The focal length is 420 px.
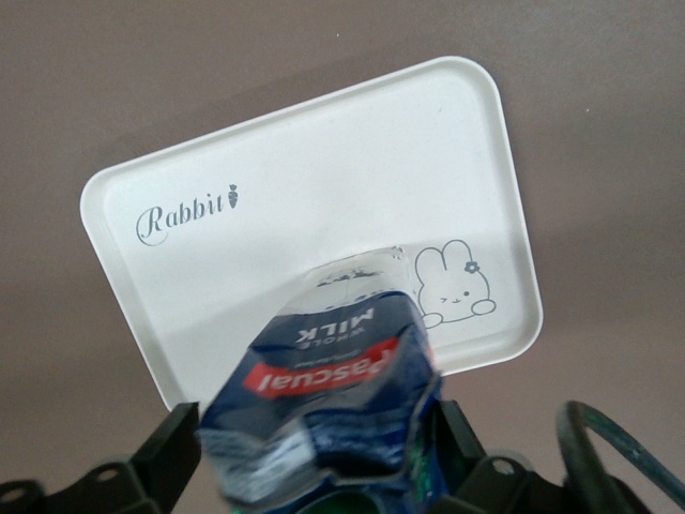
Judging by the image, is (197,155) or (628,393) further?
(628,393)

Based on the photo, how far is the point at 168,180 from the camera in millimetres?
301

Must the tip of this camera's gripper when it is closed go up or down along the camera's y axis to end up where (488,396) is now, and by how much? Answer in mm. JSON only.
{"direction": "down", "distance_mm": 52}

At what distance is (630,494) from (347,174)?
0.236 meters

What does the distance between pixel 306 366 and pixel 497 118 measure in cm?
21.1

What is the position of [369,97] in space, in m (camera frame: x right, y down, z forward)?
(0.017, -0.108, 0.278)

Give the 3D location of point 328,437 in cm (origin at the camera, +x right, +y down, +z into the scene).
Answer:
(-0.5, 5.2, 12.1)

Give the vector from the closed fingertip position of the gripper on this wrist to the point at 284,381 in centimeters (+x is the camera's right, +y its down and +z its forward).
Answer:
(-1.2, -1.4, -0.9)

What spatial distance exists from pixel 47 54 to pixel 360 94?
0.723 feet

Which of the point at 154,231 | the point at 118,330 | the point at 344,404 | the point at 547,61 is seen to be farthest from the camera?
the point at 118,330

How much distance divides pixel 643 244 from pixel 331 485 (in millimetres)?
291

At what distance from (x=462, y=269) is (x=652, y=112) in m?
0.160

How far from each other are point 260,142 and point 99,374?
9.50 inches

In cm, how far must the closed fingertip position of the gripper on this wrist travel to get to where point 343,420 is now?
4.5

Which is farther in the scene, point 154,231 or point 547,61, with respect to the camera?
point 154,231

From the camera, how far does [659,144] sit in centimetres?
27.7

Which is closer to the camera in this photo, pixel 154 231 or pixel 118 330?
pixel 154 231

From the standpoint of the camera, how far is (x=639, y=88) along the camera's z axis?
0.269m

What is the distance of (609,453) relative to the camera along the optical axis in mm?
340

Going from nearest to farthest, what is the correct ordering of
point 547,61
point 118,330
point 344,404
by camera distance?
point 344,404 → point 547,61 → point 118,330

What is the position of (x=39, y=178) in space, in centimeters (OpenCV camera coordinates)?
(-23.1, -6.1, 31.0)

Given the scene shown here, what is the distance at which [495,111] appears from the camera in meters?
0.274

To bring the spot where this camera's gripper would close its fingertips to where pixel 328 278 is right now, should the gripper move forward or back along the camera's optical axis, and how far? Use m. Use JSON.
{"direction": "forward", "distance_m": 0.116}

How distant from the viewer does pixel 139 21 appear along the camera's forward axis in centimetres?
27.8

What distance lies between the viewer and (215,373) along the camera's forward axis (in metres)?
0.339

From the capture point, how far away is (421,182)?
289 millimetres

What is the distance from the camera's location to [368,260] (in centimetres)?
29.0
